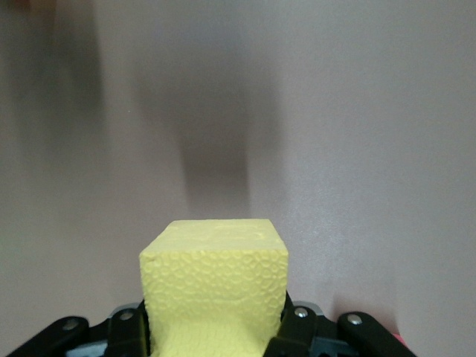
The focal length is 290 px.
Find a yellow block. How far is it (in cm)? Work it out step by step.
Position in the image: (213, 274)
Endpoints: (143, 288), (285, 288)
Apparent size = 285 − 143 = 142 px
Actual size ≈ 5.6 cm
Depth = focal length × actual size ÷ apparent size = 290 × 5.6 ÷ 142 = 11.4 cm
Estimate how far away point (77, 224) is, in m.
0.313
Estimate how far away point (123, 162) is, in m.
0.298
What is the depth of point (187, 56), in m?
0.276
